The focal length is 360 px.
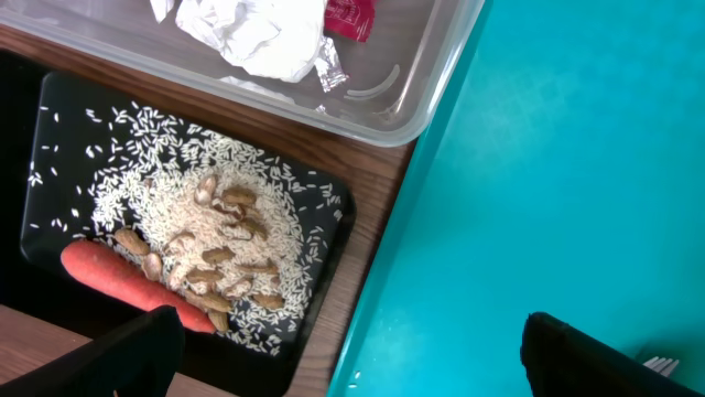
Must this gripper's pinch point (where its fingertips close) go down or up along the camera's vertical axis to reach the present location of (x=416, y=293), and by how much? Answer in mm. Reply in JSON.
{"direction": "down", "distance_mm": 40}

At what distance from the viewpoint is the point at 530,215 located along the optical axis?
0.853 feet

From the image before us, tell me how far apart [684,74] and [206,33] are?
0.994ft

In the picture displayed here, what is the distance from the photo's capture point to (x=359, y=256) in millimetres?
281

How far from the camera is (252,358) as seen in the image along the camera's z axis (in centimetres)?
30.3

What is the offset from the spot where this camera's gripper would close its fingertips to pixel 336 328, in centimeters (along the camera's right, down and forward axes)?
(-1.4, 7.3, 20.2)

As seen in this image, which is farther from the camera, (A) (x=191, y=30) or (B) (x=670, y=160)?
(B) (x=670, y=160)

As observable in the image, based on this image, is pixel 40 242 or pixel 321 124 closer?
pixel 321 124

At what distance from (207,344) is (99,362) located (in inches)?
10.45

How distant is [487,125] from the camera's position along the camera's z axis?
24.9 centimetres

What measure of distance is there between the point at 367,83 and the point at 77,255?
10.23 inches

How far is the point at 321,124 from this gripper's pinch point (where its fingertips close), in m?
0.169

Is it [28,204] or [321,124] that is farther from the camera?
[28,204]

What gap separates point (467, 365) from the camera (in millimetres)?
292

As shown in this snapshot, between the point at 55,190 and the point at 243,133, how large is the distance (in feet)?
0.551

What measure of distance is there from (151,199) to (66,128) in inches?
3.35

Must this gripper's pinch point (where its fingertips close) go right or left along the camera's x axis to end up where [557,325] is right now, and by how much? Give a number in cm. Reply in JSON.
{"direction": "right", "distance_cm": 4.8}

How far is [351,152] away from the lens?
0.862ft

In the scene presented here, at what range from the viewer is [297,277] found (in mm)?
285

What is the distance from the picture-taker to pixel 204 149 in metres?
0.269

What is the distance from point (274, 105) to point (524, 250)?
0.686ft

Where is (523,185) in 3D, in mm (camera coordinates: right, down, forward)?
(122, -10, 256)

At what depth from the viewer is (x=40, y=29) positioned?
9.23 inches

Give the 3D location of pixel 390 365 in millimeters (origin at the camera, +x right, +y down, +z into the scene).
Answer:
(30, 139, 299)

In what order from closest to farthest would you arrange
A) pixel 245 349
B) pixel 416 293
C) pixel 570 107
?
pixel 570 107, pixel 416 293, pixel 245 349

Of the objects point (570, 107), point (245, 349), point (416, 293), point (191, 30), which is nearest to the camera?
point (191, 30)

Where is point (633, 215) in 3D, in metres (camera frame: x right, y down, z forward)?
(0.200, 0.011, 0.253)
